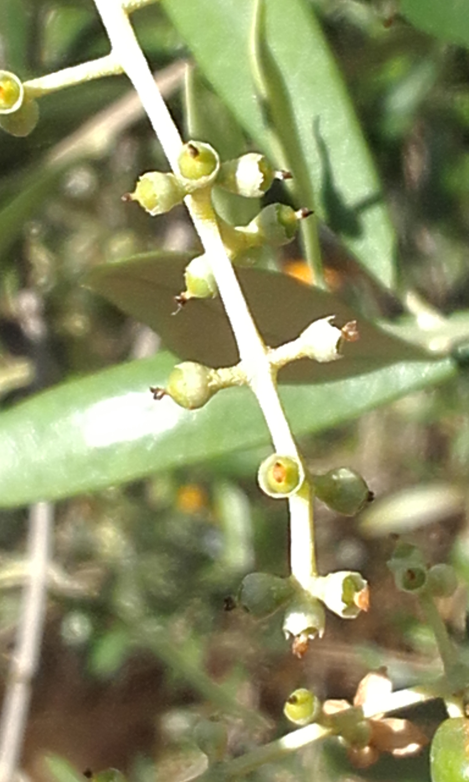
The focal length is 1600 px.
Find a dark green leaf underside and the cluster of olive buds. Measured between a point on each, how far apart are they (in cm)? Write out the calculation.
Dark green leaf underside: pixel (267, 308), depth ≈ 13.9 cm
Cluster of olive buds: pixel (214, 379), depth ≈ 11.6 cm
Offset in the image plane ≈ 0.8 cm
Depth offset = 13.9 - 11.6 = 2.3 cm
Distance = √(offset in the image plane² + depth offset²) = √(0.8² + 2.3²) = 2.4 cm
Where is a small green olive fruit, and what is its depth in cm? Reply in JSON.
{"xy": [275, 224], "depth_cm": 12.4}
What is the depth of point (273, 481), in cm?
11.2
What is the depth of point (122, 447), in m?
0.15
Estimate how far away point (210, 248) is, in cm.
11.7
